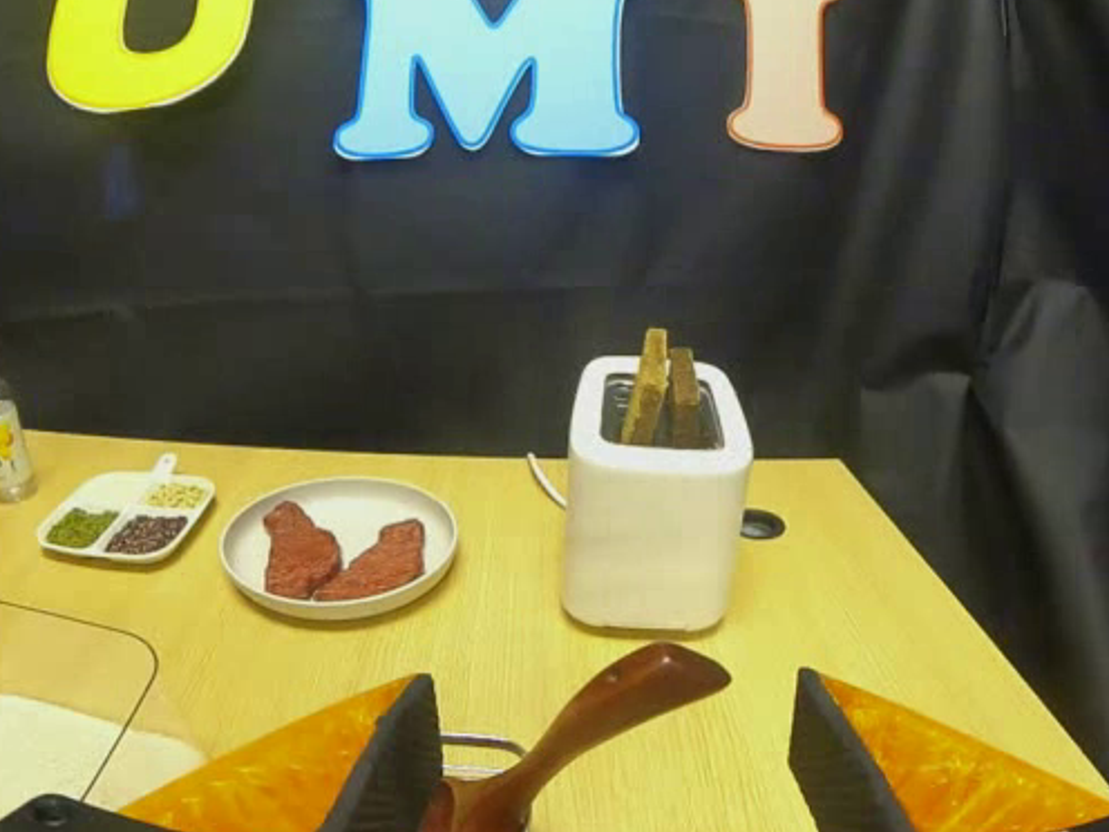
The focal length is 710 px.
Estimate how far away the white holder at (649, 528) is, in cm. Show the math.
Physical span ~ 11.3 cm
Edges: (569, 489), (746, 499)
Span in pixels = sqrt((746 - 569)**2 + (499 - 489)**2) = 177 px
Distance = focal length * physical span / span in pixels = 710 * 11.3 / 177 = 45.3 cm
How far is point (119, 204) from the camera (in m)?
0.704
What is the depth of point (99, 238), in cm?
70.9
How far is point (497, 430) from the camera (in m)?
0.918
